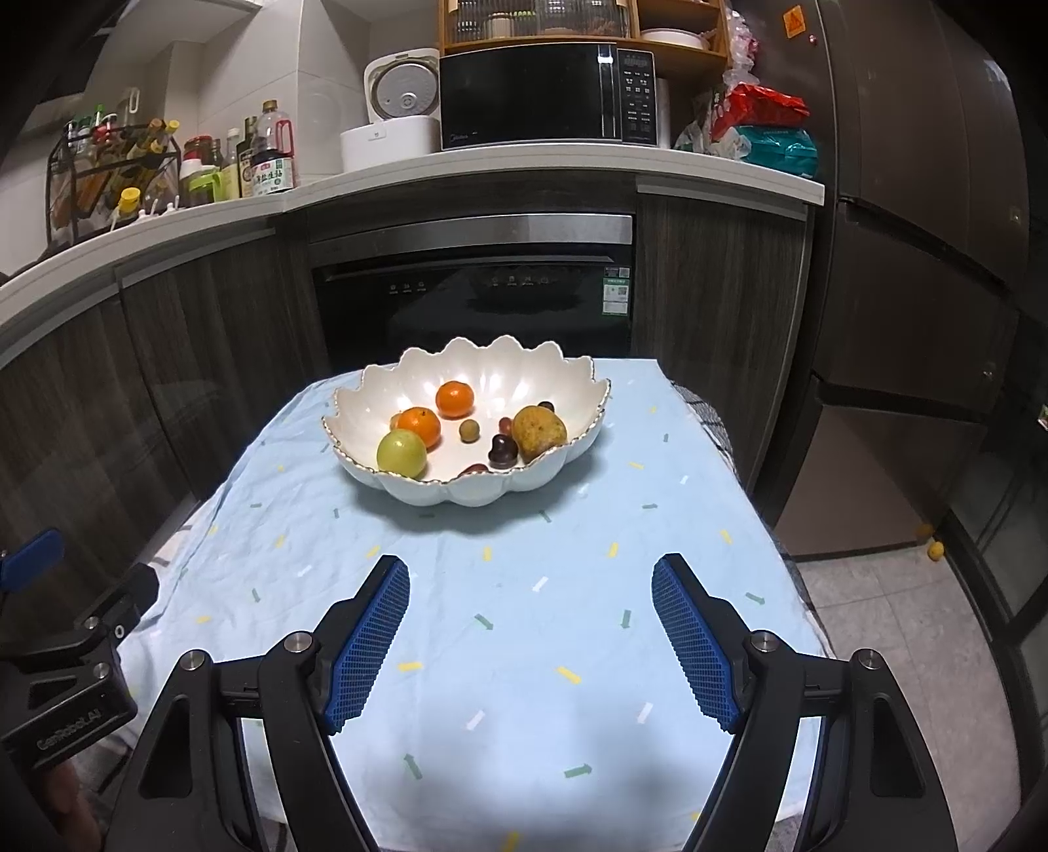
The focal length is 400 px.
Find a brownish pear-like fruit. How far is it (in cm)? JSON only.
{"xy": [538, 429], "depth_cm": 37.0}
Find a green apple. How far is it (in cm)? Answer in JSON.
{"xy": [401, 453], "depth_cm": 34.6}
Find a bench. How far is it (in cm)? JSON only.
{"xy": [524, 655], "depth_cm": 22.7}
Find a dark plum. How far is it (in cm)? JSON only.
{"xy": [504, 451], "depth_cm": 37.2}
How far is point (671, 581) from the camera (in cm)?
9.9
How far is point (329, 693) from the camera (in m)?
0.061
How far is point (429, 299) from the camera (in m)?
0.655
